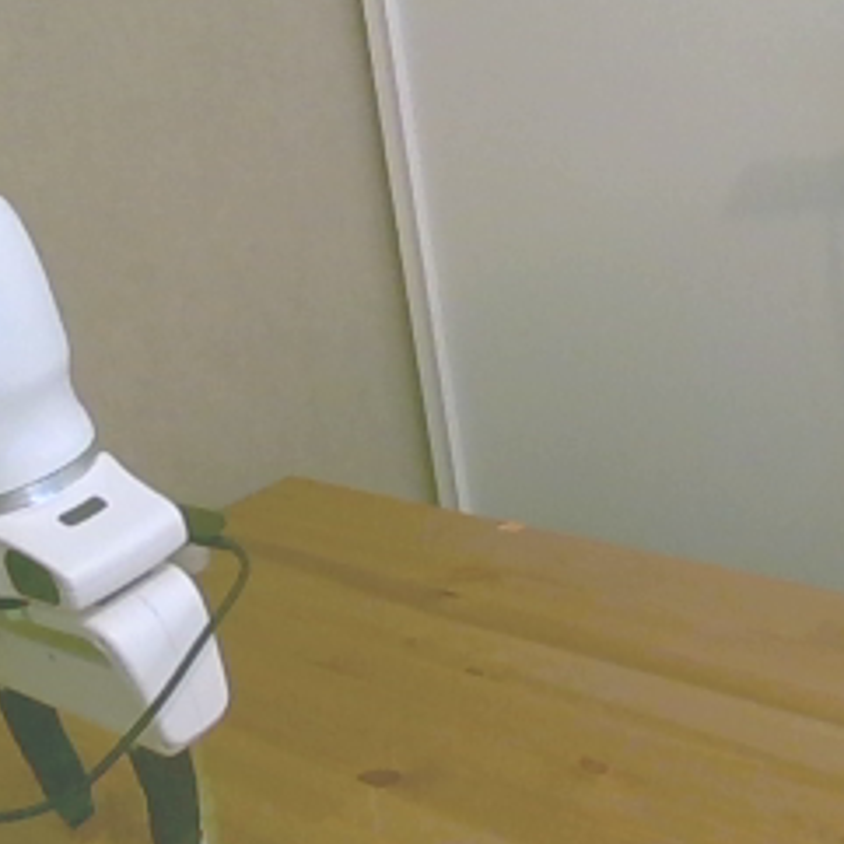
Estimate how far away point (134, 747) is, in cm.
64.1
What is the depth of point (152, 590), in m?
0.601
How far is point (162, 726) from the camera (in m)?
0.599
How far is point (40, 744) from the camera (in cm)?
71.0
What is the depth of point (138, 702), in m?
0.605
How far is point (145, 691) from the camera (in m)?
0.592
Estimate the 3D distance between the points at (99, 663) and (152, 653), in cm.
3.9
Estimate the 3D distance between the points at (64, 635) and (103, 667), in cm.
3.1
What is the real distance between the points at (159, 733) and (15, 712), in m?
0.148
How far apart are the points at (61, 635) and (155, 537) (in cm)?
7.9
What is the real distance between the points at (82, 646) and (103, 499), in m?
0.069
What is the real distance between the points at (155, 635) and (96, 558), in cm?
4.3
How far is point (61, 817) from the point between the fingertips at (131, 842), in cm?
4.4
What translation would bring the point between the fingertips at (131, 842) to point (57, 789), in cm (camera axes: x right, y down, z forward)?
-4.1, -2.3, 1.1
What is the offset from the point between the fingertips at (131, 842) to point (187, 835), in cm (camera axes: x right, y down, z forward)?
3.7, -1.7, -3.6
